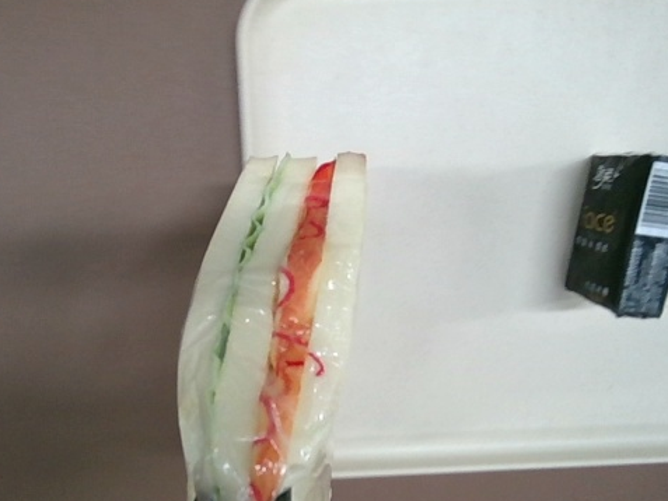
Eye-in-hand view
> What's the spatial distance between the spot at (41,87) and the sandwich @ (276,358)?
Best guess: 22.9 centimeters.
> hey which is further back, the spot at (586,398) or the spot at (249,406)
the spot at (586,398)
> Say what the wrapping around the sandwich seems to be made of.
It seems to be made of clear, thin plastic.
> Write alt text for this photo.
A wrapped sandwich with green and red fillings is seen above a white tray, with a small black box on the right.
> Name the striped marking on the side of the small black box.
a barcode
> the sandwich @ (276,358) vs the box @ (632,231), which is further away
The box sits farther back.
